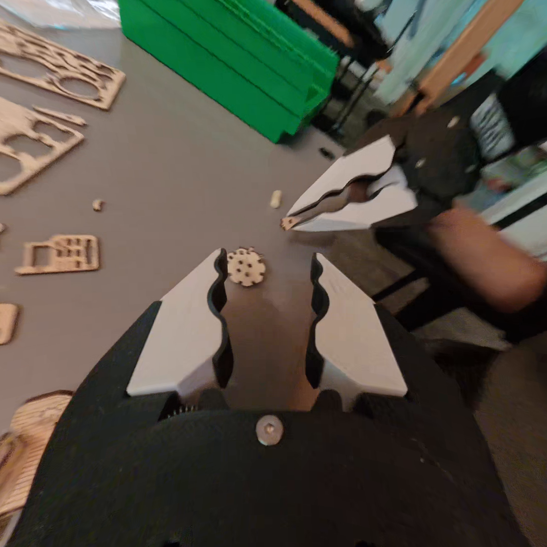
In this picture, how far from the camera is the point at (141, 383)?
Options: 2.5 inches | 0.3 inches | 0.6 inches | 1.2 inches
2.5 inches

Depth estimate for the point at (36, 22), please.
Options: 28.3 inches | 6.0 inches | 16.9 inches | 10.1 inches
10.1 inches

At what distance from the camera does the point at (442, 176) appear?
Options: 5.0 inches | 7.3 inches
7.3 inches

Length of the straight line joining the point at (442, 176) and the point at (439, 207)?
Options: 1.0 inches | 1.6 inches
1.0 inches

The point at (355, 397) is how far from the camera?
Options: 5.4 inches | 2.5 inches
2.5 inches

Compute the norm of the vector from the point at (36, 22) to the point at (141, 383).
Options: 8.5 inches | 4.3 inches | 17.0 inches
17.0 inches

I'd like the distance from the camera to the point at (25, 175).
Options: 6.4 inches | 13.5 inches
6.4 inches

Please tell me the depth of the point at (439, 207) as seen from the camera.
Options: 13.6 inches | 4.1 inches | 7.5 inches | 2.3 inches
7.5 inches

